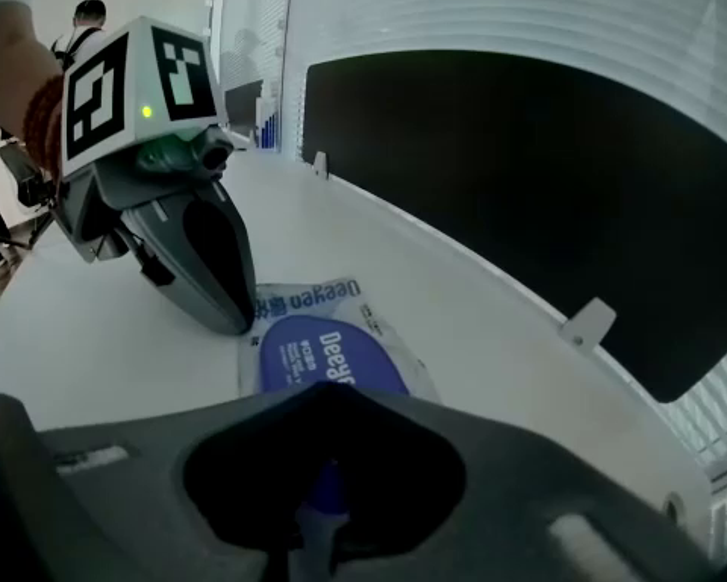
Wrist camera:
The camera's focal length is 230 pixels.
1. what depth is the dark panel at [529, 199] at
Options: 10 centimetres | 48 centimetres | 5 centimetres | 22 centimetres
22 centimetres
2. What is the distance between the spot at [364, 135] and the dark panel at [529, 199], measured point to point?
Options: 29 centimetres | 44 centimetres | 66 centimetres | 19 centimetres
29 centimetres
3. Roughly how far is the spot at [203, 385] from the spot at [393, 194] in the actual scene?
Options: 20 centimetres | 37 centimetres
37 centimetres
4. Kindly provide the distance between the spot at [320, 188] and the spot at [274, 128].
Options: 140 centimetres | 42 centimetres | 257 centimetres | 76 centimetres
42 centimetres
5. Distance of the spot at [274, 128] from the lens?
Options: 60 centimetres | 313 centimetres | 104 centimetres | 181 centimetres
60 centimetres
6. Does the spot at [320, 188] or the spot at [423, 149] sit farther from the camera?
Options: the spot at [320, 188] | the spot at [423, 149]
the spot at [320, 188]
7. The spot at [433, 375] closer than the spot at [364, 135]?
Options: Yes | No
Yes
